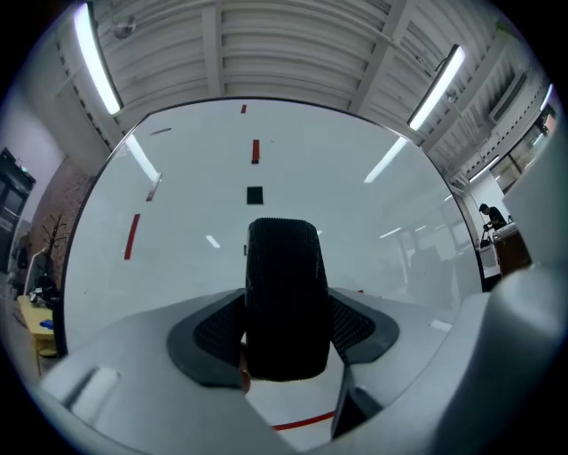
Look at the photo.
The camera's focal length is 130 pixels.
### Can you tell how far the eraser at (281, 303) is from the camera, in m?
Approximately 0.080 metres.

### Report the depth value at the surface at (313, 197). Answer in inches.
That's 7.1 inches.

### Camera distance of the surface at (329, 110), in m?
The camera is 0.350 metres from the surface at (329, 110).

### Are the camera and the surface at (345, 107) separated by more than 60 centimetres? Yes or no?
Yes

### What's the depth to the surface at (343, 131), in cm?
About 29.1 centimetres.

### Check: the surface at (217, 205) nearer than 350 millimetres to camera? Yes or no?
Yes

